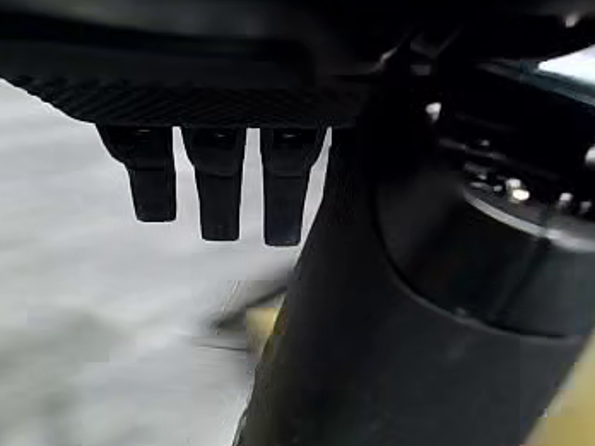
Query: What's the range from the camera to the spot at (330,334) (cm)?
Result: 7.4 centimetres.
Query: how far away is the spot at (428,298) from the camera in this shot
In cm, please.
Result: 6.2 centimetres.
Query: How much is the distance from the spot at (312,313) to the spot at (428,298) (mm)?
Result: 20 millimetres.
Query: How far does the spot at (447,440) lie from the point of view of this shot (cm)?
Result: 7.3 centimetres.
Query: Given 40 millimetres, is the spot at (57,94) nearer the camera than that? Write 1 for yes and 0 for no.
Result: 0
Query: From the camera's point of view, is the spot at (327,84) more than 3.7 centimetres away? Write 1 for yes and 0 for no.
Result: 1
